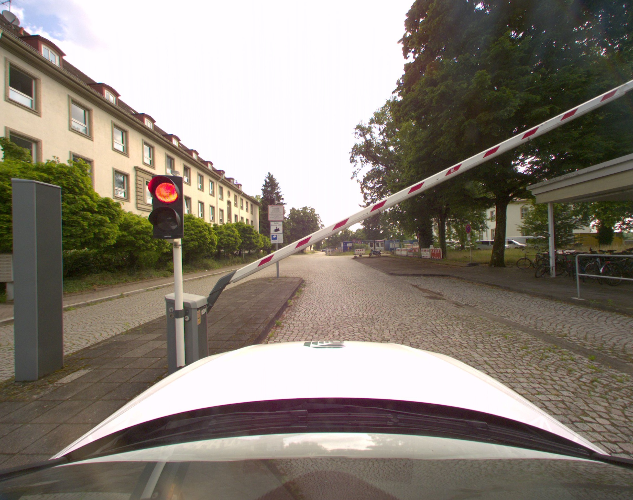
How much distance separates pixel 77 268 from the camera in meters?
14.7

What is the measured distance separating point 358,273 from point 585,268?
10.0 meters

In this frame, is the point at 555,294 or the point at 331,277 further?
the point at 331,277

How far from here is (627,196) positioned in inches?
361

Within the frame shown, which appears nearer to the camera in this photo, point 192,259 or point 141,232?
point 141,232

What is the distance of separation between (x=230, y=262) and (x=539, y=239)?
4224cm

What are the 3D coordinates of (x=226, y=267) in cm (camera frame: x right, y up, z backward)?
(-871, -171, -2418)

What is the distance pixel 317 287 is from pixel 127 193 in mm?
18639

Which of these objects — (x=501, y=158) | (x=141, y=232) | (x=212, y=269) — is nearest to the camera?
(x=501, y=158)

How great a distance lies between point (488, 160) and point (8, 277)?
14088 millimetres

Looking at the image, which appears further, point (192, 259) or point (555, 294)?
point (192, 259)

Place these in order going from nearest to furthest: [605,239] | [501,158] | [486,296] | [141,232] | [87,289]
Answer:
[501,158] < [486,296] < [87,289] < [141,232] < [605,239]

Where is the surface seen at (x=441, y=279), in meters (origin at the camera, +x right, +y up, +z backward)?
(6.19, -1.43, -12.17)

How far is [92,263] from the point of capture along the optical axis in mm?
15209

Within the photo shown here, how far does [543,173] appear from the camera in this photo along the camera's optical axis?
1311 cm

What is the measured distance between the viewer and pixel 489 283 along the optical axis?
9634 mm

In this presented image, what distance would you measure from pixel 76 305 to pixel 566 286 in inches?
642

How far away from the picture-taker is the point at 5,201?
7918 millimetres

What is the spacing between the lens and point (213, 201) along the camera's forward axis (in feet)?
113

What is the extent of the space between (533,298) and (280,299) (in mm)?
7236

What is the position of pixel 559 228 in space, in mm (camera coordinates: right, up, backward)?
(32023, 2854, -32021)

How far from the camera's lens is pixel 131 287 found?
12243mm

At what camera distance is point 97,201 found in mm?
10546
